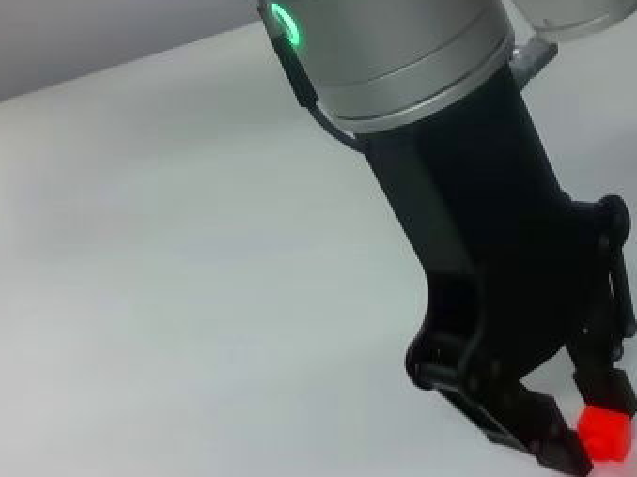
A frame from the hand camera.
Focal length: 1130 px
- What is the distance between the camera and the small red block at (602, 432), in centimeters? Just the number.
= 38.1
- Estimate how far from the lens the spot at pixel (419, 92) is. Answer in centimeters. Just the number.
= 29.9
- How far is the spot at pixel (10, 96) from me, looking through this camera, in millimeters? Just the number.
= 744
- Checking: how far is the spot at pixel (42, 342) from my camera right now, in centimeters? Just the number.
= 51.4
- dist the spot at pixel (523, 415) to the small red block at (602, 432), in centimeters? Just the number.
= 4.5
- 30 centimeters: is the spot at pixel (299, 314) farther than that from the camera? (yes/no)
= yes
